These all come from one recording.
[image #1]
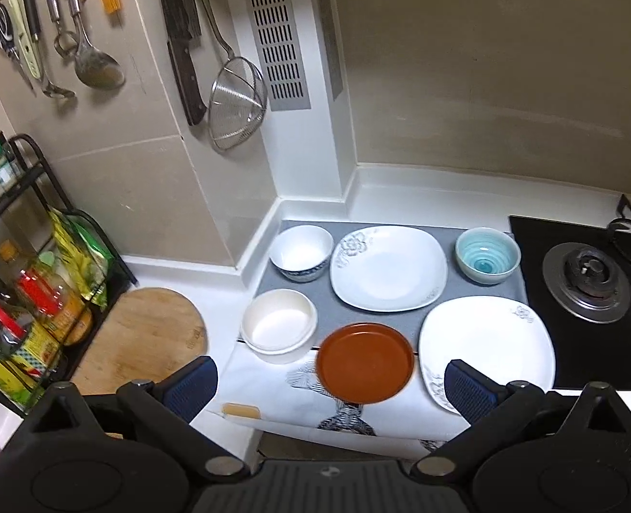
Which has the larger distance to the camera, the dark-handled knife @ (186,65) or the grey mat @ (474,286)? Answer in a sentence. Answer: The grey mat is more distant.
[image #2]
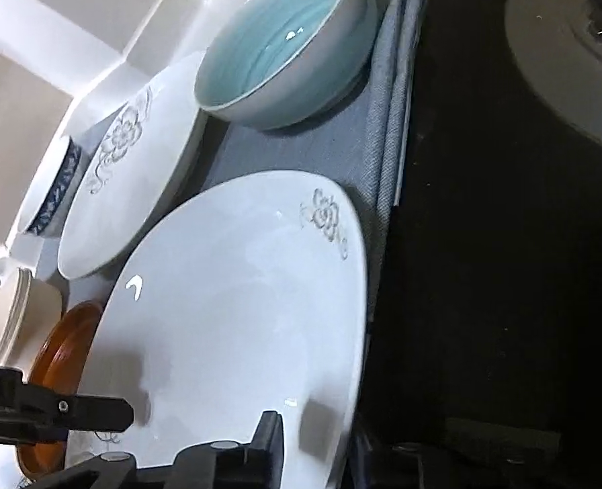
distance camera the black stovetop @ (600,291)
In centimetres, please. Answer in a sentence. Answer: It's about 13.7 centimeters away.
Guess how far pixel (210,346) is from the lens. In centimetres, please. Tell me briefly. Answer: Roughly 22.5 centimeters.
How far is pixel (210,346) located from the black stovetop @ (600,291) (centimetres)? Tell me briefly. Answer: Best guess: 16.5 centimeters.
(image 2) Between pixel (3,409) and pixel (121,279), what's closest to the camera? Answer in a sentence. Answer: The closer one is pixel (3,409).
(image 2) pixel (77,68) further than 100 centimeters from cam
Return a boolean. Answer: False
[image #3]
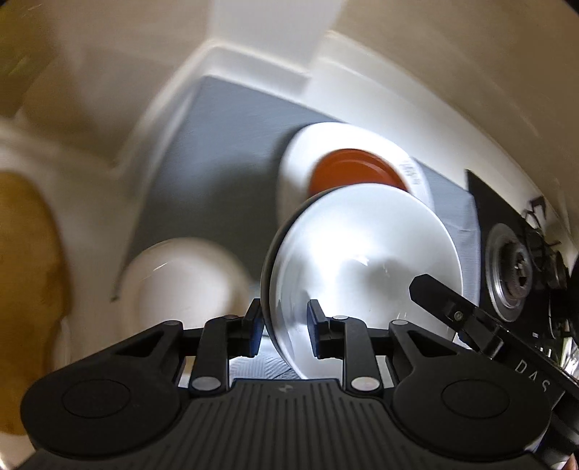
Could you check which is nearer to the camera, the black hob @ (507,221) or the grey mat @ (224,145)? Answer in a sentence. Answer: The grey mat is closer to the camera.
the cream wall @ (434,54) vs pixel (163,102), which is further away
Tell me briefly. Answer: Farther: the cream wall @ (434,54)
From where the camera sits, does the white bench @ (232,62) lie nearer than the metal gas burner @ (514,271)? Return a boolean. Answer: True
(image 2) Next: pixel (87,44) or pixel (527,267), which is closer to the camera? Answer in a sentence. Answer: Pixel (527,267) is in front.
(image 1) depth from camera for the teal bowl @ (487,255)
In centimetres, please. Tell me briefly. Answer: Around 64.6 centimeters.
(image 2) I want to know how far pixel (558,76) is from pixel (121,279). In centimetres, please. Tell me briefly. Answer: About 26.9 centimeters apart.
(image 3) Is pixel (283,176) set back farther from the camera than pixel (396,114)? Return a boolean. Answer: False
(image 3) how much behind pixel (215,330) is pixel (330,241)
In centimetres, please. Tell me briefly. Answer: Something like 7.6 centimeters.
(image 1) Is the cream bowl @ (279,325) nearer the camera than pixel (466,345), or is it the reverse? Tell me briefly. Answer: Going with pixel (466,345).
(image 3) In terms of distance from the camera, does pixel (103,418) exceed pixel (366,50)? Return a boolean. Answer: False
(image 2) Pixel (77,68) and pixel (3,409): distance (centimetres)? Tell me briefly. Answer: Close to 48.9 centimeters.
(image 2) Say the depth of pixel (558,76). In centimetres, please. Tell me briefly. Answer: Approximately 18.0 centimeters.
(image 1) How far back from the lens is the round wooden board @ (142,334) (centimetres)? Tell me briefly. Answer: Around 64.7 centimeters.
